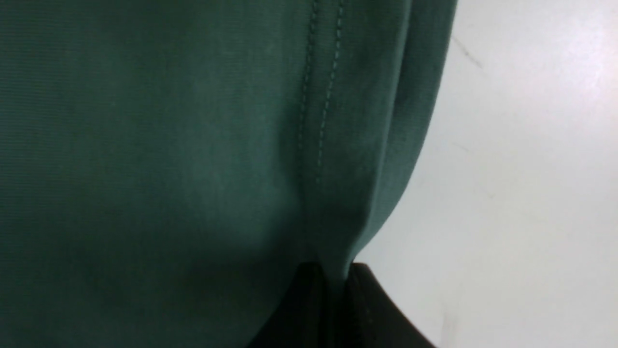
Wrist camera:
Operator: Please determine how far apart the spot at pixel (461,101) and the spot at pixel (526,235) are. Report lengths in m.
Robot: I'd say 0.050 metres.
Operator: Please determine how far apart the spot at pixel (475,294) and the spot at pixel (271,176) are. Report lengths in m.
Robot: I'd say 0.077 metres.
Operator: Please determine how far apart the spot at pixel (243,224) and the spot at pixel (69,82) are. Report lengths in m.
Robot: I'd say 0.055 metres.
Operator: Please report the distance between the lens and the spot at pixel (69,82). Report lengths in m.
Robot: The depth is 0.106 metres.
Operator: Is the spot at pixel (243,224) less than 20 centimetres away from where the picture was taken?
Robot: yes
